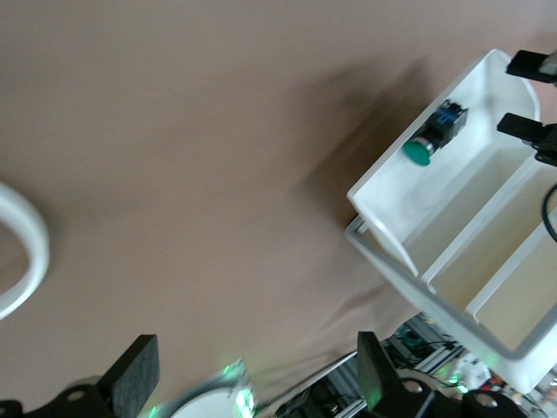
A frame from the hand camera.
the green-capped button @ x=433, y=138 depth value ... 38.3 centimetres
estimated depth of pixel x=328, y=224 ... 53.1 centimetres
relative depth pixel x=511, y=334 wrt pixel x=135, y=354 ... 24.3 centimetres
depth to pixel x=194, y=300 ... 46.5 centimetres
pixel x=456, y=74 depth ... 51.2 centimetres
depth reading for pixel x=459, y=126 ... 39.5 centimetres
